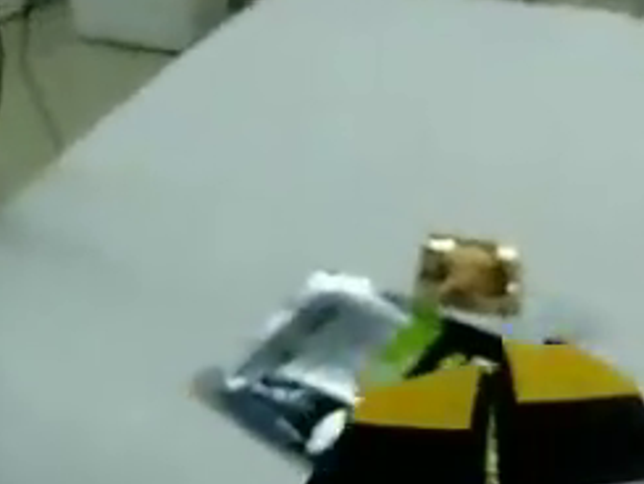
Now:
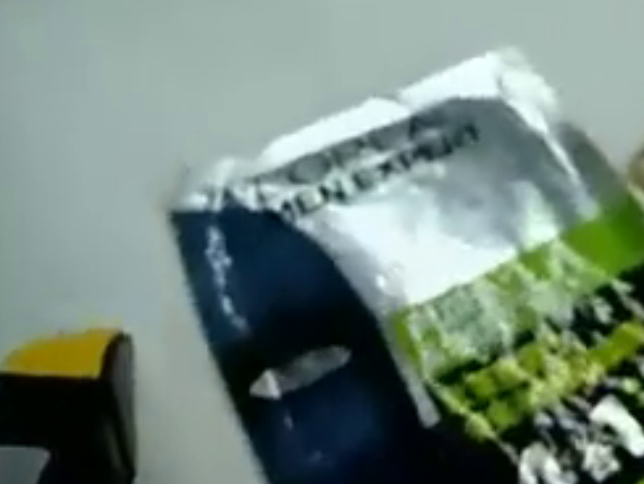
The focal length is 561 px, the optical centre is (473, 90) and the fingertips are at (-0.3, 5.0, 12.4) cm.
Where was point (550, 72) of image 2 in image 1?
[355, 268]
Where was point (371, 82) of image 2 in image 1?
[265, 304]
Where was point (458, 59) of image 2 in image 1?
[303, 276]
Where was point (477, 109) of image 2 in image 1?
[330, 296]
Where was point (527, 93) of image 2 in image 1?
[352, 282]
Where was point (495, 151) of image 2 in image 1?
[350, 314]
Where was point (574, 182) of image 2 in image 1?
[393, 313]
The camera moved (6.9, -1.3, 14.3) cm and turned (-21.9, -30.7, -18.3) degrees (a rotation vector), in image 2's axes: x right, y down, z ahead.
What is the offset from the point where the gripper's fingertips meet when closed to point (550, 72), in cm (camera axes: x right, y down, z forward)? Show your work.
Same point in image 1: (355, 268)
Lens distortion: too large to triangulate
Depth ~ 18.9 cm
Right of the camera = (x - centre x) * depth / focal length = (550 - 473) * 18.9 / 561 = 2.6 cm
Down from the camera = (y - centre y) * depth / focal length = (72 - 90) * 18.9 / 561 = -0.6 cm
From the fingertips = (right, down, depth) - fingertips = (2.6, -0.6, 18.9) - (-0.3, 5.0, 12.4) = (2.9, -5.6, 6.5) cm
Between the fingers? no
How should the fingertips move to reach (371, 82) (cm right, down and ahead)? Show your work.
Same point in image 1: (265, 304)
Lens distortion: too large to triangulate
Depth ~ 17.9 cm
Right of the camera = (x - centre x) * depth / focal length = (371 - 473) * 17.9 / 561 = -3.3 cm
Down from the camera = (y - centre y) * depth / focal length = (82 - 90) * 17.9 / 561 = -0.3 cm
From the fingertips = (right, down, depth) - fingertips = (-3.3, -0.3, 17.9) - (-0.3, 5.0, 12.4) = (-3.0, -5.3, 5.5) cm
Between the fingers? no
